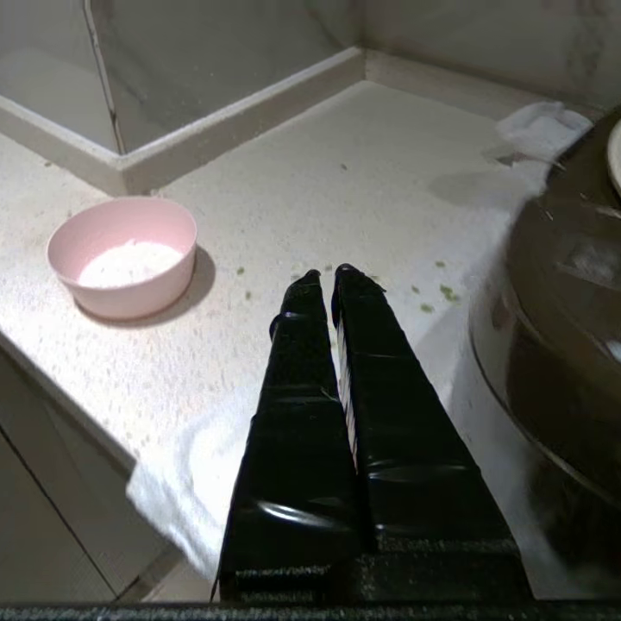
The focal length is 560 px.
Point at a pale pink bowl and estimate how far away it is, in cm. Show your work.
Position in the image: (142, 218)
Endpoints: (47, 257), (194, 257)
Size in pixels = 194 − 47 = 147 px
Actual size ≈ 12.1 cm
Distance from the camera = focal length × actual size ÷ size in pixels = 560 × 12.1 ÷ 147 = 46.1 cm
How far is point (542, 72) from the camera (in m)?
0.639
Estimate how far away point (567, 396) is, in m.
0.171
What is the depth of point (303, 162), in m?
0.621
